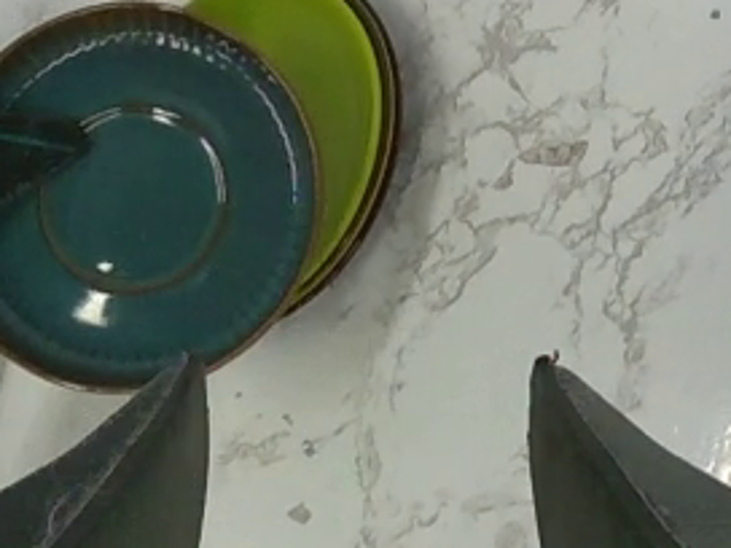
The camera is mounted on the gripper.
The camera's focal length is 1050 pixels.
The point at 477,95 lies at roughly 397 mm from the camera.
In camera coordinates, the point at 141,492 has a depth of 105 mm.
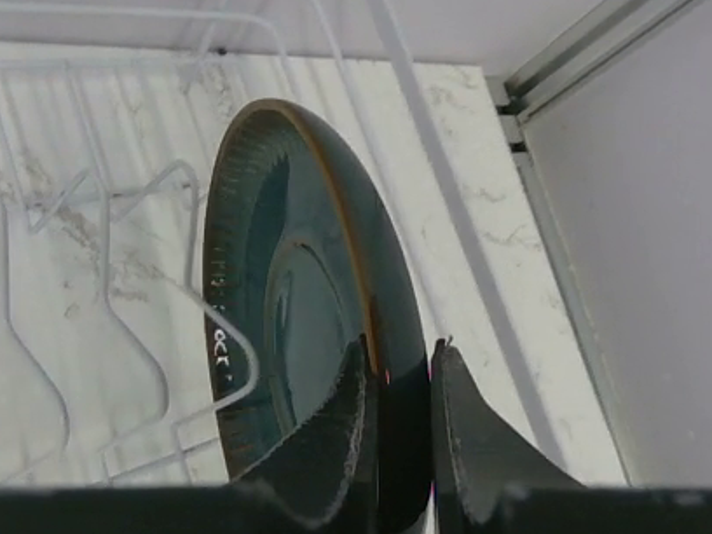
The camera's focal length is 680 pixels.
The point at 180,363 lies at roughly 302 mm from the camera.
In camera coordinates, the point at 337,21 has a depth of 367 mm.
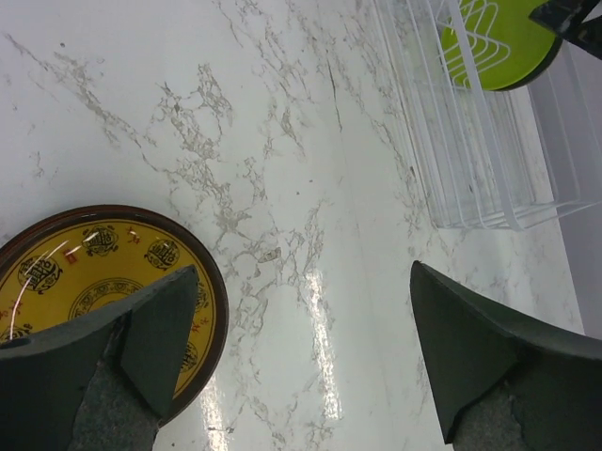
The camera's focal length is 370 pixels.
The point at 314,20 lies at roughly 428 mm from the camera.
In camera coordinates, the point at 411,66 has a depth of 519 mm.
